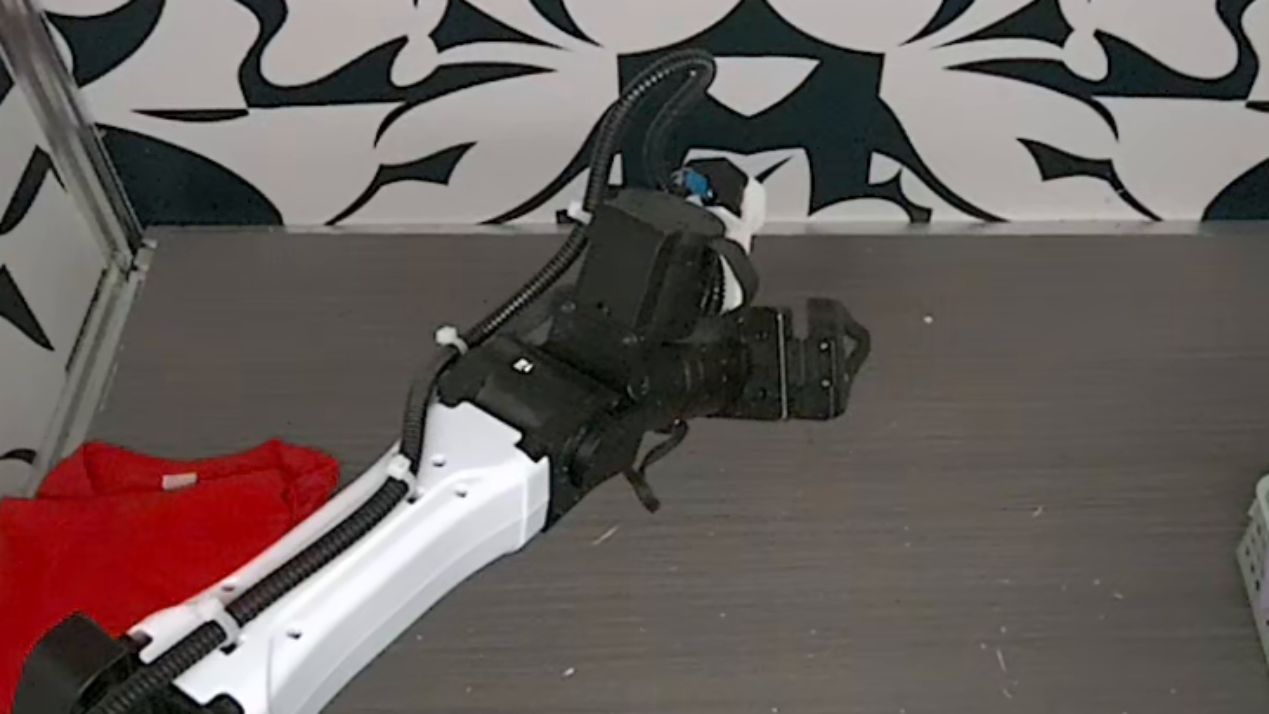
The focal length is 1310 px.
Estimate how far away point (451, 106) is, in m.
1.15
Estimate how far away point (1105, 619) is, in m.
0.98
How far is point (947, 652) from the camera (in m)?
0.96
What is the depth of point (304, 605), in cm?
49.2
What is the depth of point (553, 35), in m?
1.13
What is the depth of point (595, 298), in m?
0.63
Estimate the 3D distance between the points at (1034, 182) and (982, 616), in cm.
46.2
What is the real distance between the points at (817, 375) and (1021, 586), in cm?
36.1
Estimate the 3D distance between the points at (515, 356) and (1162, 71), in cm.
78.5
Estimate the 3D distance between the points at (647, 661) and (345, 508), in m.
0.48
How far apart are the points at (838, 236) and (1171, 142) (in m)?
0.32
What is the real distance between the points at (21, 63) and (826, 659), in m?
0.82
